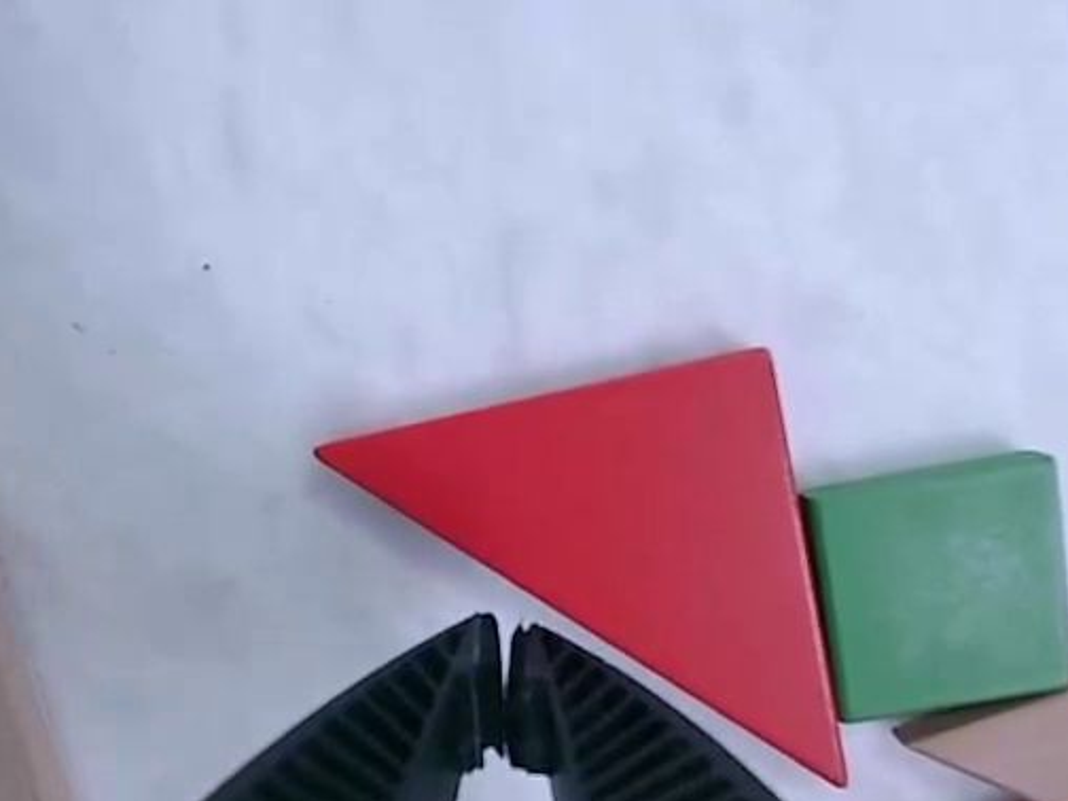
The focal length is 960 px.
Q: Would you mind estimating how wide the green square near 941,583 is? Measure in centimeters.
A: Just about 3.7 cm.
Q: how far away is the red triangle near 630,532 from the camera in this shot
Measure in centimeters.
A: That's 15.2 cm.
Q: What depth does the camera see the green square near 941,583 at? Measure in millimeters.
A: It's roughly 150 mm from the lens.
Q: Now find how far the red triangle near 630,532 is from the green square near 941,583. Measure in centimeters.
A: Straight line: 4.9 cm.
